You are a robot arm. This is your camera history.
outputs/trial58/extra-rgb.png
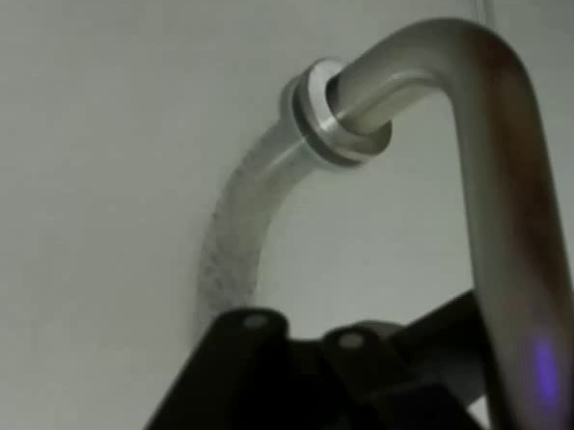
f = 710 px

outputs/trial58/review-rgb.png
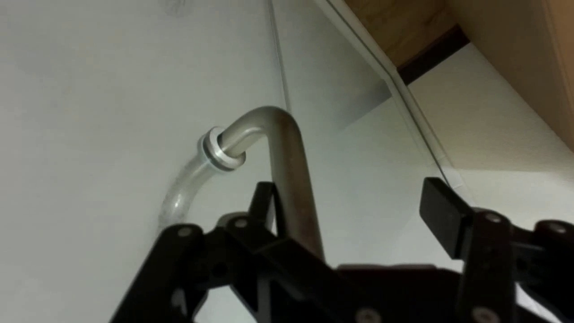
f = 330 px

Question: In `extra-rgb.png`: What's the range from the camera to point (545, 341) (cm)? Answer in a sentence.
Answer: The camera is 11.9 centimeters from point (545, 341).

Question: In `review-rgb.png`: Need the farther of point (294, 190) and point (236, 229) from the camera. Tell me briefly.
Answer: Point (294, 190), by depth.

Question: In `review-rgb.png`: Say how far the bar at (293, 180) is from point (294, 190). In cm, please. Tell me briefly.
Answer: 0.6 centimeters or so.

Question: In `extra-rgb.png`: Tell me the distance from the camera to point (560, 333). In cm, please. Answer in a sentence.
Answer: The depth is 12.0 centimeters.

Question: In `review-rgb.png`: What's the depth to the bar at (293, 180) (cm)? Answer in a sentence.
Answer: It's roughly 15.5 centimeters from the lens.

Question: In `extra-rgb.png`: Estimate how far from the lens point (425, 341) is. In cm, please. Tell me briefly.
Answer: 12.8 centimeters, roughly.

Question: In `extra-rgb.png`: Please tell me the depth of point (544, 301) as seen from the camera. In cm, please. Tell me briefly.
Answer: About 12.3 centimeters from the camera.

